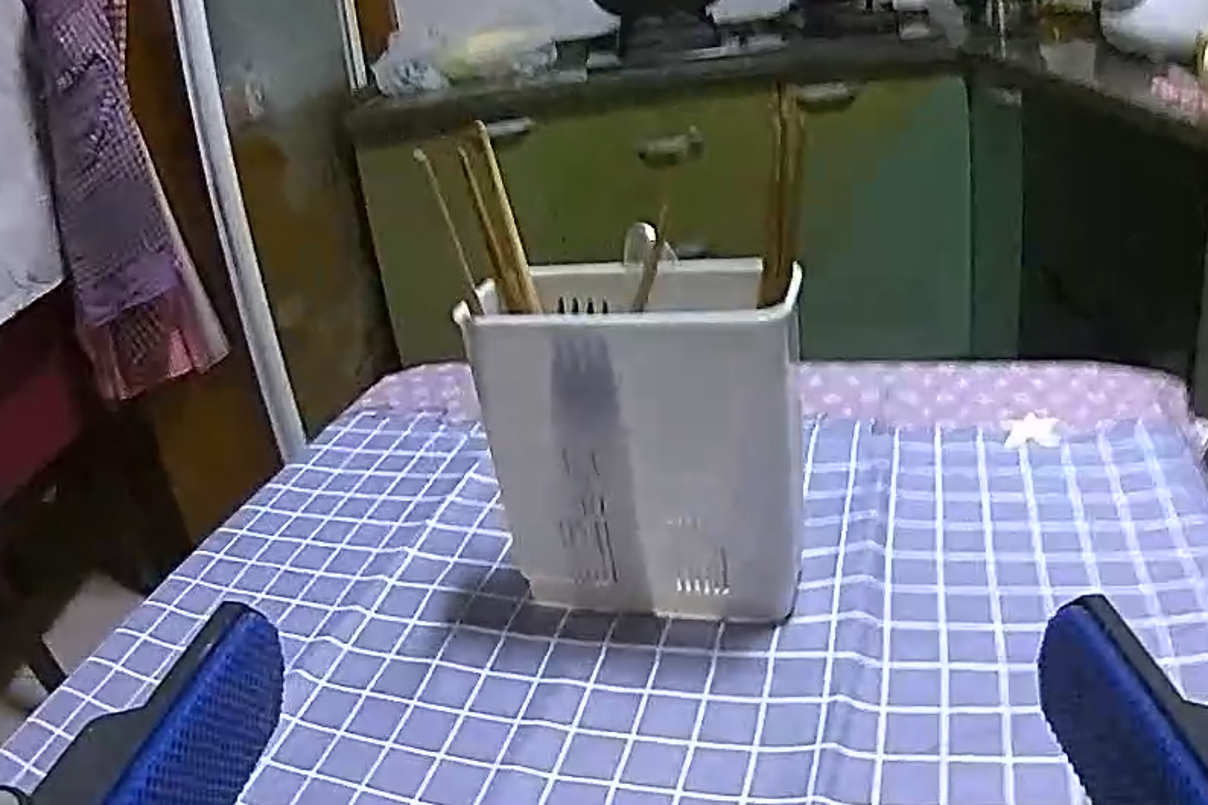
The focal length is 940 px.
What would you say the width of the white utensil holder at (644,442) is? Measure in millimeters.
My estimate is 139 millimeters.
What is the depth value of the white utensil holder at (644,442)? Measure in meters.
I'd estimate 0.398 meters.
